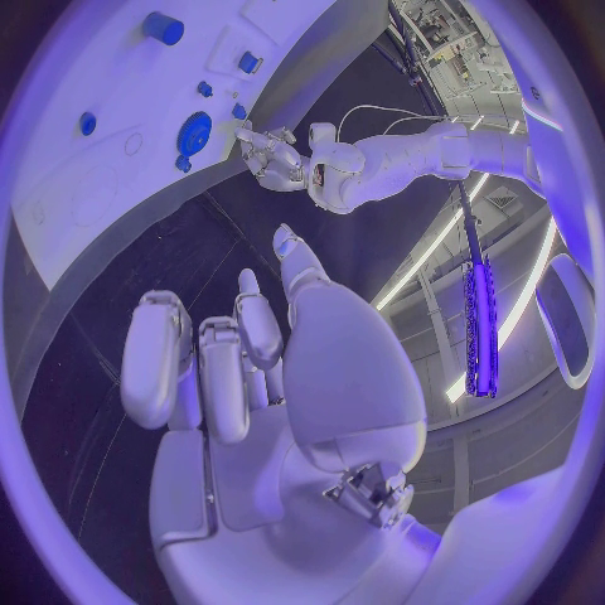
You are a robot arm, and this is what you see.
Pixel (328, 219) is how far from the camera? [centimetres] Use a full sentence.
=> The distance from the camera to pixel (328, 219) is 102.5 centimetres.
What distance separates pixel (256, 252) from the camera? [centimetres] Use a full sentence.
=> Seen from the camera, pixel (256, 252) lies at a depth of 102.6 centimetres.
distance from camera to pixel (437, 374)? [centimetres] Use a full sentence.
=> The range from the camera to pixel (437, 374) is 201.9 centimetres.
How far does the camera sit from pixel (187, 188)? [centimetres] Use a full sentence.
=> Pixel (187, 188) appears at a camera distance of 27.8 centimetres.
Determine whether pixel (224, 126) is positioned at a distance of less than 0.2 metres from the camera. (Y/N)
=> N.
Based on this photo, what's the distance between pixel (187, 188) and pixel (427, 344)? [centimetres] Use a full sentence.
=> In the real scene, pixel (187, 188) and pixel (427, 344) are separated by 314.8 centimetres, point to point.
